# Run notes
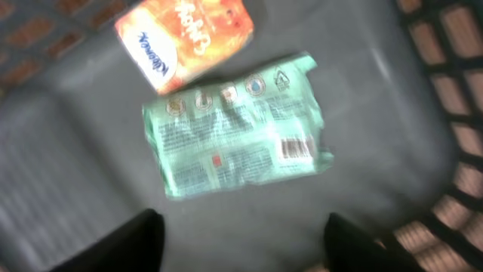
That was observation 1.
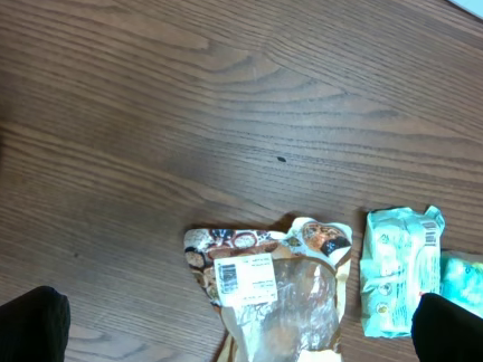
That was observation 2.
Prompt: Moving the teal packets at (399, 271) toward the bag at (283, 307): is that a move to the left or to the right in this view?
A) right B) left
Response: B

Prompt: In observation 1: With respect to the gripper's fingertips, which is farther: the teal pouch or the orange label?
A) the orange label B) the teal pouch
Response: A

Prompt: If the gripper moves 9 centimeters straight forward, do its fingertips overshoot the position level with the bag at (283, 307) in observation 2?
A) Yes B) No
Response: B

